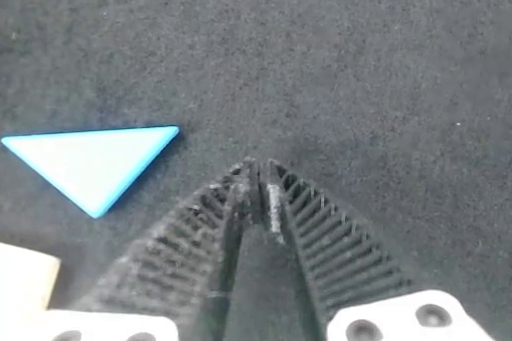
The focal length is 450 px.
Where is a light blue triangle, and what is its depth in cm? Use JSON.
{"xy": [92, 167], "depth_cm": 12.8}
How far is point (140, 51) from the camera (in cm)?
14.1
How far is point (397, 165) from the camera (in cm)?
15.2
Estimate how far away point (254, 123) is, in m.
0.144
